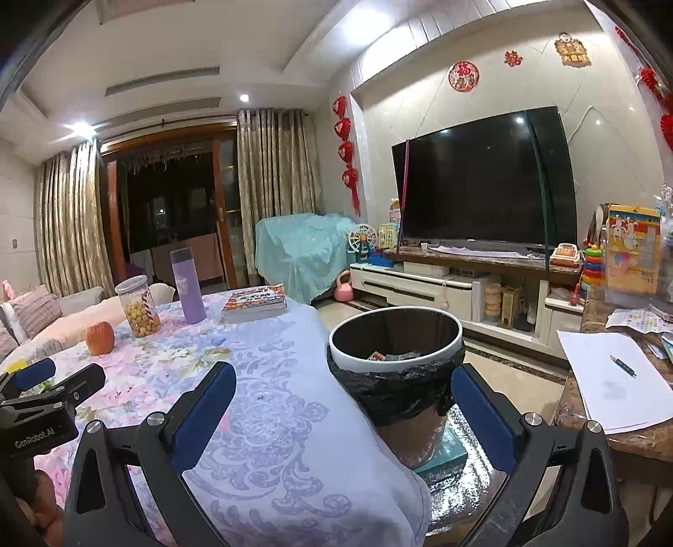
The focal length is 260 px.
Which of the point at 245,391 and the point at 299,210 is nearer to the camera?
the point at 245,391

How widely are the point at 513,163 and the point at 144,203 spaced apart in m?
4.12

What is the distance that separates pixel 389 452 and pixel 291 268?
191.5 centimetres

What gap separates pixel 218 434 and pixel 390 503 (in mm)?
192

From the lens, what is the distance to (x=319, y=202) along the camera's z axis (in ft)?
10.17

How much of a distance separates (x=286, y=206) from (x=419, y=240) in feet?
5.89

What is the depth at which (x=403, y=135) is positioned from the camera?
5.840 feet

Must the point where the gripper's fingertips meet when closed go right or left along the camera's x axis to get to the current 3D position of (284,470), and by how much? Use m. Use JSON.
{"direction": "left", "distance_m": 0.052}

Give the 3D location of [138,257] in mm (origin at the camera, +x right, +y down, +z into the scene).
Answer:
(-3033, -463, 2969)

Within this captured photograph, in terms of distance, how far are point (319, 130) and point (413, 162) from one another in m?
1.84

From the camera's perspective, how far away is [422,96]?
58.54 inches

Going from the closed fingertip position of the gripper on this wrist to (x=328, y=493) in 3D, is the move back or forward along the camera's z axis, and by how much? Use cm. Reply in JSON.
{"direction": "forward", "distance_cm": 2.8}

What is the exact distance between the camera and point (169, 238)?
314.2 cm

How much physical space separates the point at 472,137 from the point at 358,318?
131.4 centimetres

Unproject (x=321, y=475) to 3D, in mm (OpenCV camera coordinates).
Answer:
(-17, 157, 177)

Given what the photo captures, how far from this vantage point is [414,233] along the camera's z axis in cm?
169.2

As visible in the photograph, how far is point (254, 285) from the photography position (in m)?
2.83

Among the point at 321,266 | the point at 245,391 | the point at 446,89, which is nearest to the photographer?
the point at 245,391

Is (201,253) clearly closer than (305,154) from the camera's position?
No

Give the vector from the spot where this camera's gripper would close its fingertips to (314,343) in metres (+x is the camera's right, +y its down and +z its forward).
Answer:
(-0.045, 0.054, 0.288)

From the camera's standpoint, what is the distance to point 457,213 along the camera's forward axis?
137.6 cm

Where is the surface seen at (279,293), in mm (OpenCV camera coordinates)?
(-168, 14, 687)

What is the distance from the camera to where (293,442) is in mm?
220

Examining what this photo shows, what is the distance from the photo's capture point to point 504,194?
1072 mm

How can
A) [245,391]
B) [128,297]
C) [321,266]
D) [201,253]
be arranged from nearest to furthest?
1. [245,391]
2. [128,297]
3. [321,266]
4. [201,253]

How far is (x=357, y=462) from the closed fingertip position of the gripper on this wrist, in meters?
0.13
